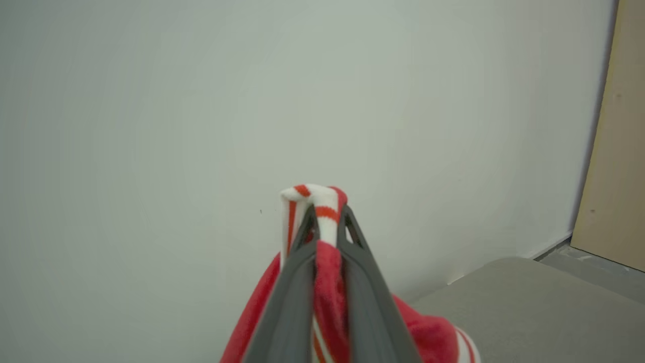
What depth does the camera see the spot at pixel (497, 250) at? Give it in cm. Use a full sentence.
The spot at pixel (497, 250) has a depth from the camera of 80.2 centimeters.
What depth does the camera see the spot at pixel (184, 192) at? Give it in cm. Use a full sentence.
The spot at pixel (184, 192) has a depth from the camera of 44.2 centimeters.
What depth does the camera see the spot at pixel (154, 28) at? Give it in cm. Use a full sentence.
The spot at pixel (154, 28) has a depth from the camera of 35.9 centimeters.
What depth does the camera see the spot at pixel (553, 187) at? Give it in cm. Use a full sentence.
The spot at pixel (553, 187) has a depth from the camera of 83.4 centimeters.
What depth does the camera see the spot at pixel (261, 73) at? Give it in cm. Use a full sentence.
The spot at pixel (261, 73) has a depth from the camera of 43.0 centimeters.
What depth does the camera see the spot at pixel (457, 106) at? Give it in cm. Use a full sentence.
The spot at pixel (457, 106) has a depth from the camera of 60.6 centimeters.
